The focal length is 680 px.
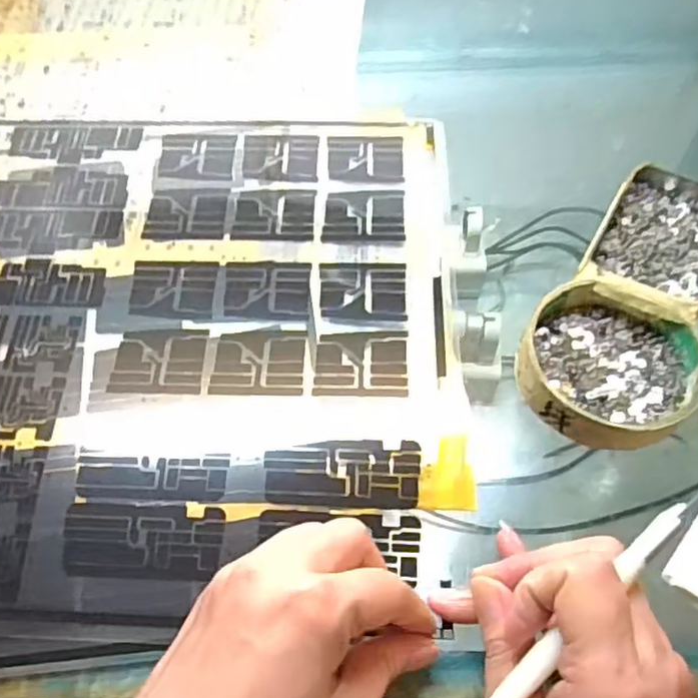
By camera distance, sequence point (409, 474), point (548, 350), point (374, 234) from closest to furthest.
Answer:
1. point (409, 474)
2. point (548, 350)
3. point (374, 234)

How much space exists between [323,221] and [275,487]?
161 mm

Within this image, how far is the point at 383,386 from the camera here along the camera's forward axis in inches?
12.76

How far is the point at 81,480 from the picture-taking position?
11.58 inches

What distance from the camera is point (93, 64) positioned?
0.47m

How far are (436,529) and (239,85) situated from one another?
12.27 inches

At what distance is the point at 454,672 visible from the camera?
0.26 m

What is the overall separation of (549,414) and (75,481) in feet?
0.72

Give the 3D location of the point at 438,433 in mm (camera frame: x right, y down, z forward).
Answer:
(40, 40, 309)

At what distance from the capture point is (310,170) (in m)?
0.41

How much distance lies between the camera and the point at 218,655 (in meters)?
0.20

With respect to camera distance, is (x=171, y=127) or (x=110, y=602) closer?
(x=110, y=602)

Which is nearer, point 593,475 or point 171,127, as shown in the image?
point 171,127

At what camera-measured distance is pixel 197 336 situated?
341 mm

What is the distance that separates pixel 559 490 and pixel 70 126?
404 mm

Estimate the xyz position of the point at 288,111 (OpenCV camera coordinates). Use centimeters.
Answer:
(-3.9, -14.3, 44.2)

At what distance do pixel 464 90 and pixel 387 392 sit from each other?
0.51 metres

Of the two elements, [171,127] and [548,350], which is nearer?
[548,350]

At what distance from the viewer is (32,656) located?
0.850ft

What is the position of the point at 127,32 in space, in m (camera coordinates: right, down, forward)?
(-0.154, -0.214, 0.495)

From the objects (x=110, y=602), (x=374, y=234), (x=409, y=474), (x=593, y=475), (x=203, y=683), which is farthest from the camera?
(x=593, y=475)

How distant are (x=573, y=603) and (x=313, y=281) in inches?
8.24

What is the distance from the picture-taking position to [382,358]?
33.3cm
